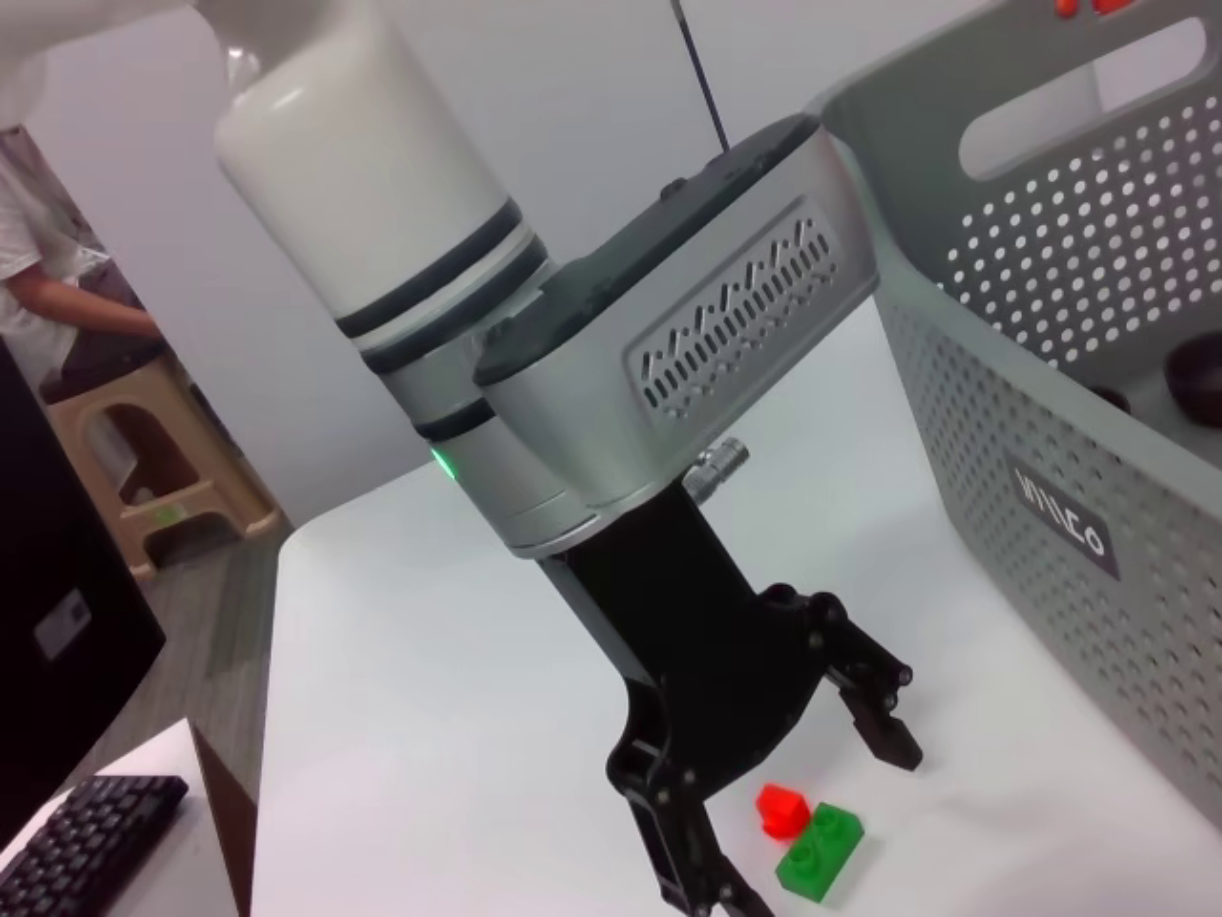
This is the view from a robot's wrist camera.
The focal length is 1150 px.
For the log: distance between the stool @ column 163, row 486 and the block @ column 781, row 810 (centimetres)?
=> 249.2 centimetres.
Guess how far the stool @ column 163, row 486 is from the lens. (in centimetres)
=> 264.5 centimetres.
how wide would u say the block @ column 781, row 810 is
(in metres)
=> 0.019 metres.
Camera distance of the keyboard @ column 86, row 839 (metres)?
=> 0.884 metres.
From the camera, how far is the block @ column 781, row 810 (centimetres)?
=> 41.0 centimetres.
